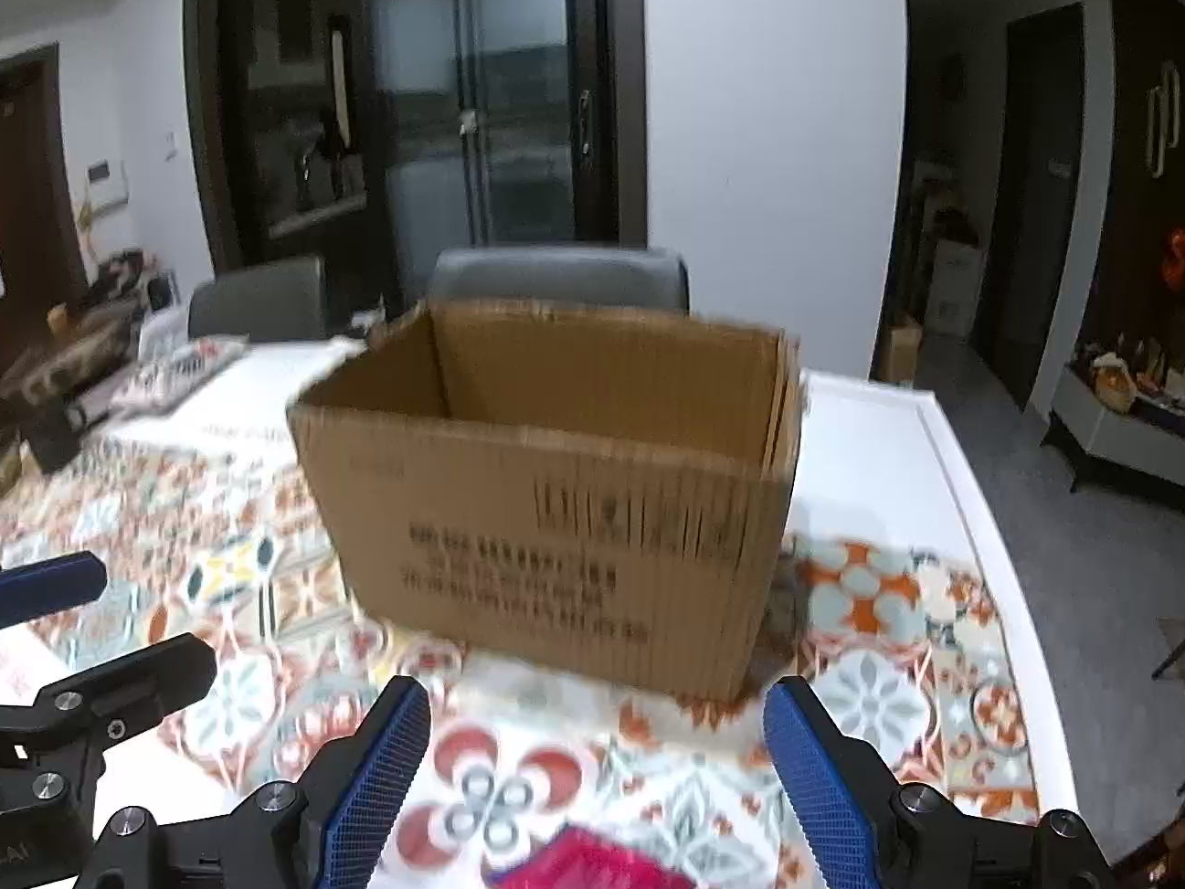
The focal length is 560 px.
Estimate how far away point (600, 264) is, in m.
0.67
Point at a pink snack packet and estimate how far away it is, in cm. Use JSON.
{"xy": [590, 887], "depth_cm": 18.6}
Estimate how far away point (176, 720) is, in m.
0.27
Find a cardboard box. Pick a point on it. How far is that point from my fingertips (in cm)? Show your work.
Where the fingertips would meet: at (601, 684), depth ≈ 12.9 cm
Cardboard box: at (560, 487), depth ≈ 21.3 cm
Ahead = object depth − fingertip depth = 21.3 − 12.9 = 8.4 cm
Right of the fingertips ≈ -1.5 cm
Down from the fingertips ≈ -5.2 cm
Distance = √(ahead² + right² + down²) = √(8.4² + (-1.5)² + (-5.2)²) = 10.0 cm
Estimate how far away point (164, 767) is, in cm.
24.2
